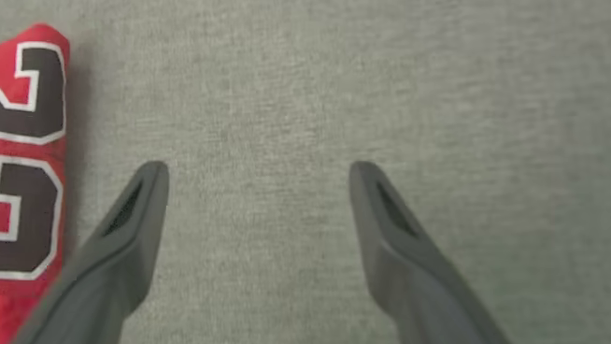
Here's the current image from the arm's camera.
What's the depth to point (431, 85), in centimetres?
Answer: 15.4
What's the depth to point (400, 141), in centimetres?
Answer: 15.3
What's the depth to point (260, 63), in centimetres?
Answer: 16.8
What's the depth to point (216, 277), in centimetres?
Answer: 15.9
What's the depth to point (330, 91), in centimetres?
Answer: 16.0
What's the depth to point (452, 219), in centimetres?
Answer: 14.7
